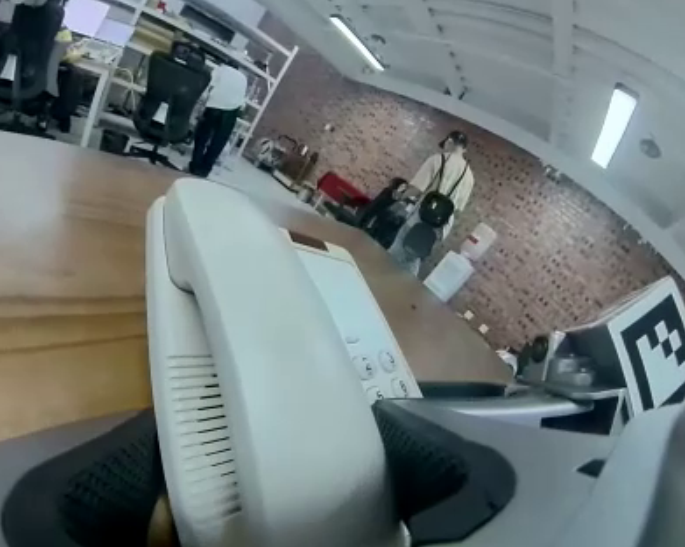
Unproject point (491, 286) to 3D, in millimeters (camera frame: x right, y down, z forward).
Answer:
(1799, 161, 3139)

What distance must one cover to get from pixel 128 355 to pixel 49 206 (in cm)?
15.6

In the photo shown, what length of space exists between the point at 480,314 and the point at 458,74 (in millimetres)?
3094

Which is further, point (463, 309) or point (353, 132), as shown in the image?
point (353, 132)

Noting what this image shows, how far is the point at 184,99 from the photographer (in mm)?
1516

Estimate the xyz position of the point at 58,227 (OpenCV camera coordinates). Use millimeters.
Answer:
(-206, -35, 123)

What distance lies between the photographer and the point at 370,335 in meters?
0.175

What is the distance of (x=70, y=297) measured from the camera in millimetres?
102

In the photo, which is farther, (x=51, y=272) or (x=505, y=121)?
(x=505, y=121)

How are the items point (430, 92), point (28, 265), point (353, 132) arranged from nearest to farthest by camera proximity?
point (28, 265) → point (430, 92) → point (353, 132)

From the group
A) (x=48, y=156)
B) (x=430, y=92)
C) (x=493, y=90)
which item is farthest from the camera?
(x=430, y=92)

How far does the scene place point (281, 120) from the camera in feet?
16.529

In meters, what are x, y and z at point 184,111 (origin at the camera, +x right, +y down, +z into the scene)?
(-1.153, -1.276, 1.588)

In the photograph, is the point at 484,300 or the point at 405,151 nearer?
the point at 484,300

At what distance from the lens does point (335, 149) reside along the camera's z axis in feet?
14.222

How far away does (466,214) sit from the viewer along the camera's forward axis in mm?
3314

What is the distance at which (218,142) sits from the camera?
2.212m

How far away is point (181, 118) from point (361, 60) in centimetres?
371.1

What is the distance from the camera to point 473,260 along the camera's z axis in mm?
2977

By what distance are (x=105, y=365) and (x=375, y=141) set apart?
4474mm

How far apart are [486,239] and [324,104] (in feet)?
12.171

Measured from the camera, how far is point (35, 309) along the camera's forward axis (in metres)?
0.081

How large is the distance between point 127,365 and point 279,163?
5.337 metres
